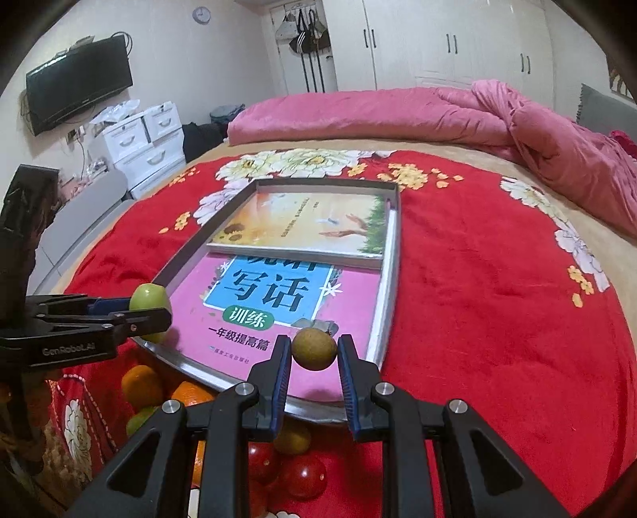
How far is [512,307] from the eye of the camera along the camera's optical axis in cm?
16.8

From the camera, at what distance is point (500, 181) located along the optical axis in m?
0.316

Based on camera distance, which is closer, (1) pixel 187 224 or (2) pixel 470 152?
(1) pixel 187 224

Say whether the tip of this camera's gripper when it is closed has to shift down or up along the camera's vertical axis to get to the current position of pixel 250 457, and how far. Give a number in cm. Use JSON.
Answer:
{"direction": "down", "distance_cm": 7.2}

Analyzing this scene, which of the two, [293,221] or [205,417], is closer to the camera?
[205,417]

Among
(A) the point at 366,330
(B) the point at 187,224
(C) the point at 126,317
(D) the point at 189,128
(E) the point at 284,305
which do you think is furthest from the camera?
(D) the point at 189,128

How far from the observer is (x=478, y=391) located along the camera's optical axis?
0.132 meters

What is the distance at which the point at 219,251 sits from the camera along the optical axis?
27.7 cm

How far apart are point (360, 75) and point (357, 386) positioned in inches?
108.16

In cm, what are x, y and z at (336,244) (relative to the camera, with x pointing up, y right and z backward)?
(3.4, 2.1, -24.6)

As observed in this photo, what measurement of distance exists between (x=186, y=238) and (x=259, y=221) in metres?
0.113

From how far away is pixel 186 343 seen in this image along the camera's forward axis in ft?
0.635

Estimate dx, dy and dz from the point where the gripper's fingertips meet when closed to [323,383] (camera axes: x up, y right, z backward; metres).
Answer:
(-0.036, 0.004, -0.030)

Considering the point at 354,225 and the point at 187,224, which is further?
the point at 187,224

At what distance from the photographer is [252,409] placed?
0.070m

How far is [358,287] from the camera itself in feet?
0.720

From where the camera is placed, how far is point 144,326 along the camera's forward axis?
5.61 inches

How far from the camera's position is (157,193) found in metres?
0.491

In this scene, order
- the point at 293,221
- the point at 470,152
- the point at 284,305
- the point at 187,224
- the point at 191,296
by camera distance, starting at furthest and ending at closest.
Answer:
the point at 470,152 → the point at 187,224 → the point at 293,221 → the point at 191,296 → the point at 284,305

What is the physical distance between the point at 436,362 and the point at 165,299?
0.717 ft

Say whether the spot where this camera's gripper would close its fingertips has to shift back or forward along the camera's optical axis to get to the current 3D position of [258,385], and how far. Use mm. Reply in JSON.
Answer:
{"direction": "back", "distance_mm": 49}

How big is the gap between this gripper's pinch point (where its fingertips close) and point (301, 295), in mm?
93

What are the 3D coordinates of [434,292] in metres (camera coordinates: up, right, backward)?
(-0.012, 0.105, -0.197)

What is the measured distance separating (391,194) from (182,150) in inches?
61.83

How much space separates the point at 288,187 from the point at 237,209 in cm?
8.6

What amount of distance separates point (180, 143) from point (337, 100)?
118.4cm

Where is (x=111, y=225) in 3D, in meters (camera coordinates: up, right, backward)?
(0.143, -0.548, -0.472)
